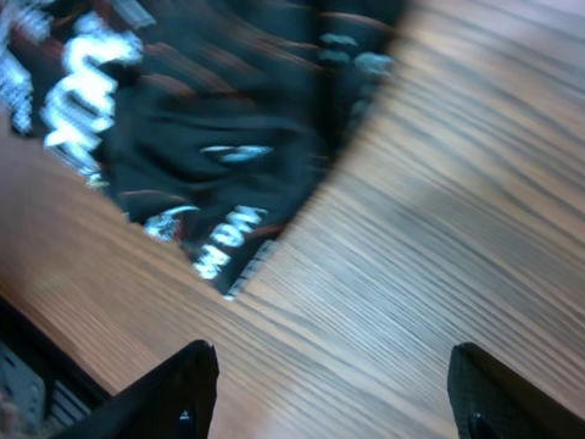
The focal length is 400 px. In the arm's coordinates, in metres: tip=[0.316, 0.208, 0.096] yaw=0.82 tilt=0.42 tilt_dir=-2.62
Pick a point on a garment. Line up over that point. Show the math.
Garment: at (211, 95)
Where the gripper would land: (419, 229)
Error right in the picture ≈ -0.086 m
Error up in the picture ≈ 0.061 m
Picture right, in the arm's axes = (cos(yaw), sin(yaw)) = (cos(0.82), sin(0.82)) = (0.682, 0.731)
Picture up, in the arm's axes = (-sin(yaw), cos(yaw)) = (-0.731, 0.682)
Move = error right * picture right + error up * picture up = -0.086 * (0.682, 0.731) + 0.061 * (-0.731, 0.682) = (-0.103, -0.021) m
Goal = tip + move = (0.316, 0.208) + (-0.103, -0.021) = (0.213, 0.187) m
Length of the move = sqrt((-0.103)^2 + (-0.021)^2) = 0.105 m
Lined up to begin with (within 0.02 m)? 0.105 >= 0.02, so no
